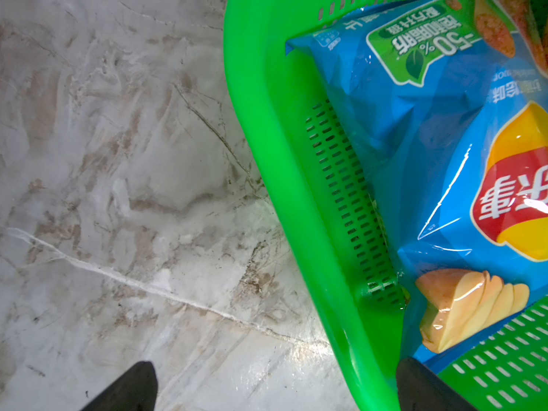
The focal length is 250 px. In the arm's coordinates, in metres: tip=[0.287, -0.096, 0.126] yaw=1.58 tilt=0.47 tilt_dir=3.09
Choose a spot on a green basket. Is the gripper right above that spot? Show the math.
Green basket: at (547, 377)
Where the gripper would land: (272, 291)
Gap right in the image ≈ 0.153 m
Gap up in the image ≈ -0.029 m
Image right, in the arm's axes = (cos(yaw), sin(yaw)) = (cos(1.58), sin(1.58)) = (-0.009, 1.000)
Image up, in the arm's axes = (-sin(yaw), cos(yaw)) = (-1.000, -0.009)
Move = gap right * image right + gap up * image up = 0.153 * (-0.009, 1.000) + (-0.029) * (-1.000, -0.009) = (0.028, 0.153) m
New position = tip + move = (0.287, -0.096) + (0.028, 0.153) = (0.315, 0.057) m
Length of the move = sqrt(0.028^2 + 0.153^2) = 0.156 m
Lined up (within 0.02 m)? 0.156 >= 0.02, so no
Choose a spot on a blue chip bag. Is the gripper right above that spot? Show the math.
Blue chip bag: at (433, 74)
Where the gripper would land: (272, 291)
Gap right in the image ≈ 0.075 m
Gap up in the image ≈ 0.116 m
Image right, in the arm's axes = (cos(yaw), sin(yaw)) = (cos(1.58), sin(1.58)) = (-0.009, 1.000)
Image up, in the arm's axes = (-sin(yaw), cos(yaw)) = (-1.000, -0.009)
Move = gap right * image right + gap up * image up = 0.075 * (-0.009, 1.000) + 0.116 * (-1.000, -0.009) = (-0.117, 0.074) m
New position = tip + move = (0.287, -0.096) + (-0.117, 0.074) = (0.170, -0.022) m
Length of the move = sqrt((-0.117)^2 + 0.074^2) = 0.138 m
Lined up (within 0.02 m)? 0.138 >= 0.02, so no
